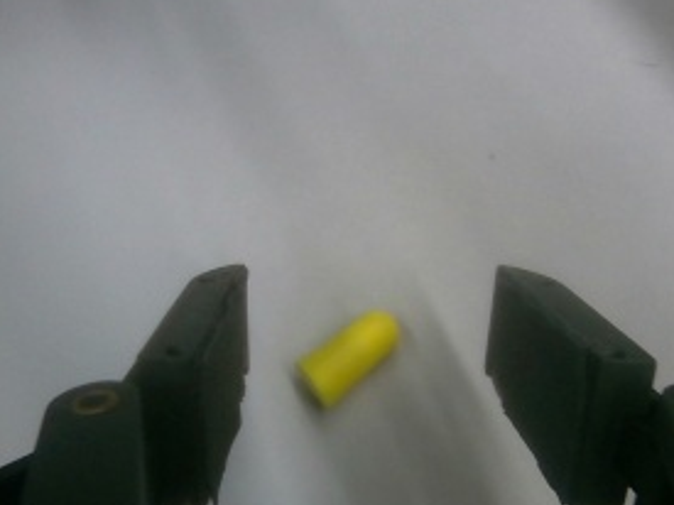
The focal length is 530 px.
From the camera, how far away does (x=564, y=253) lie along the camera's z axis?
0.133 meters

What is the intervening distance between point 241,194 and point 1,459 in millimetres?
85

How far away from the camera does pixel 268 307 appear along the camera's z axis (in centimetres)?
13.0

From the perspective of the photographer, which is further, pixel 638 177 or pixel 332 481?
pixel 638 177

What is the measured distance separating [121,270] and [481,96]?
0.108 meters

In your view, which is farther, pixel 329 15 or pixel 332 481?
pixel 329 15

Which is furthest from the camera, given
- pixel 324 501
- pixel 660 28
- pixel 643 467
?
pixel 660 28

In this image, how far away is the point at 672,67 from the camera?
0.152m

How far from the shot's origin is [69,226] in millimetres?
139

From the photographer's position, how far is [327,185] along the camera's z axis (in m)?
0.141

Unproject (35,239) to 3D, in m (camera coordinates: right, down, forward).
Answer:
(-0.080, -0.004, 0.138)

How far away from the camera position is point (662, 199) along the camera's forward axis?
13.8cm

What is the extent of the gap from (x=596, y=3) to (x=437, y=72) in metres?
0.053

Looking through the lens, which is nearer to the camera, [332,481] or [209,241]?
[332,481]

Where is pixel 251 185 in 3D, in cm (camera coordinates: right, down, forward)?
(-2.3, -1.8, 14.2)

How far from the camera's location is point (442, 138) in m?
0.146

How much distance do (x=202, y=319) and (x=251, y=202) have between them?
66 mm

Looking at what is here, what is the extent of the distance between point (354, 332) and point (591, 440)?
0.185 ft

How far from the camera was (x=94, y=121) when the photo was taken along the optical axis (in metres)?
0.151

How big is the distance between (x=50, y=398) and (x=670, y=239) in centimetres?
15.6

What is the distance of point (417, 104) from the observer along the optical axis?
150mm

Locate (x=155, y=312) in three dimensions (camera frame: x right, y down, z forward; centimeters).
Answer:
(-4.5, 1.5, 13.0)

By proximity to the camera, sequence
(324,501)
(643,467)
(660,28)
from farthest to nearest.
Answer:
(660,28)
(324,501)
(643,467)
